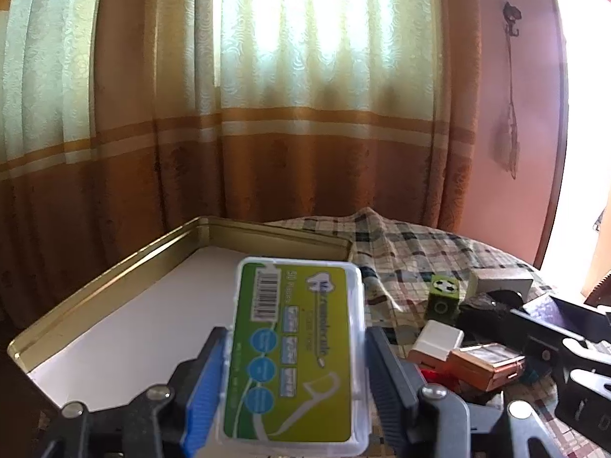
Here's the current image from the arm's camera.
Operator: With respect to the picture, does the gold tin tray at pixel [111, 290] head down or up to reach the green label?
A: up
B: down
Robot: B
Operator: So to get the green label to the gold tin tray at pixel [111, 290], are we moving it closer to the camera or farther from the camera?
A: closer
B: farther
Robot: B
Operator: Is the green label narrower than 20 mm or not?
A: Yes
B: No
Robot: B
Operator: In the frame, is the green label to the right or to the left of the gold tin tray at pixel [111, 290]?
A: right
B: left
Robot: A
